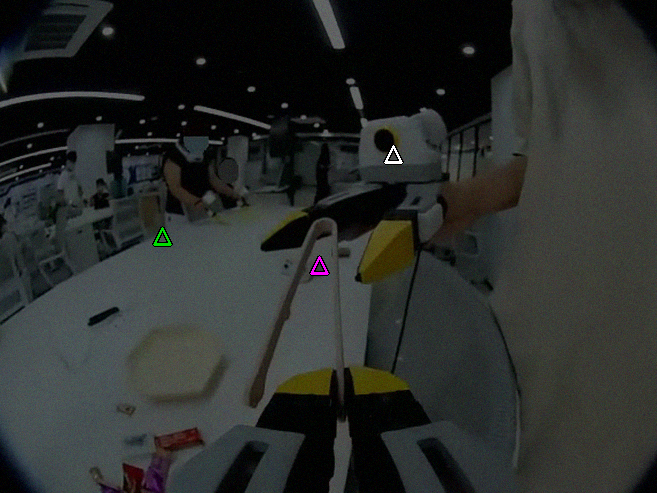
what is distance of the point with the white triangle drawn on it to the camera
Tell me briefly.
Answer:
I'd say 0.201 meters.
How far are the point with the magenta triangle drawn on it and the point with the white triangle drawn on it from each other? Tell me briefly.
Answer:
roughly 0.623 meters
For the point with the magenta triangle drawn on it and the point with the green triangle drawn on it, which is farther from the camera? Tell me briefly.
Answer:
The point with the green triangle drawn on it is further away.
